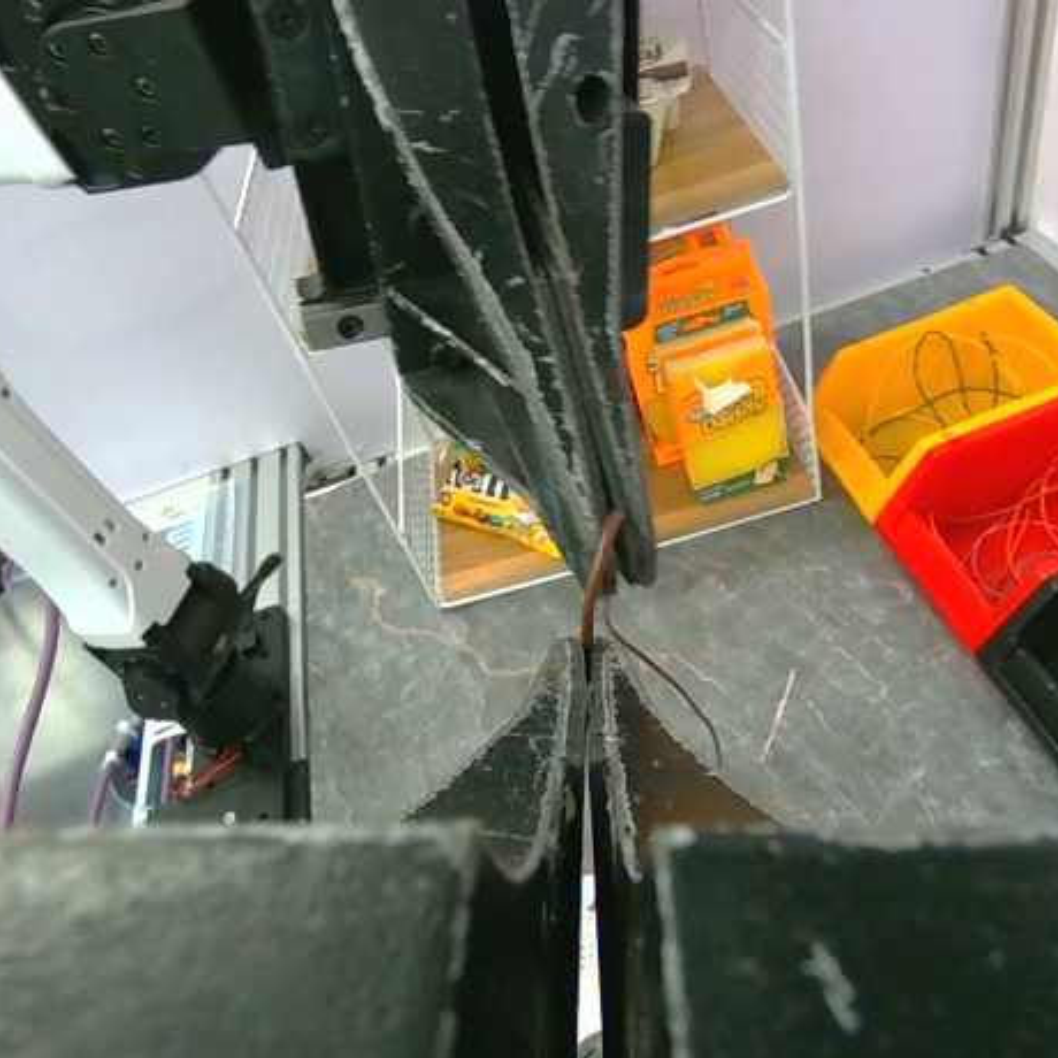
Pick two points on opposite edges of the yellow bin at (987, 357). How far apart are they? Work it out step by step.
Real span ≈ 18.4 cm
Edge pixels: (822, 456), (1049, 317)
Span in pixels = √((1049 - 822)² + (456 - 317)²) = 266 px
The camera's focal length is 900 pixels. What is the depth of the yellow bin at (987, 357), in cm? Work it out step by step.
Depth = focal length · real span / span in pixels = 900 · 18.4 / 266 = 62.3 cm
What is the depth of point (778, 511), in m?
0.673
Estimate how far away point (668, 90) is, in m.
0.512
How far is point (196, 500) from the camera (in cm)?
84.5
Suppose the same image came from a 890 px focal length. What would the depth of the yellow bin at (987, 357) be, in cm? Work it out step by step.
Depth = focal length · real span / span in pixels = 890 · 18.4 / 266 = 61.6 cm
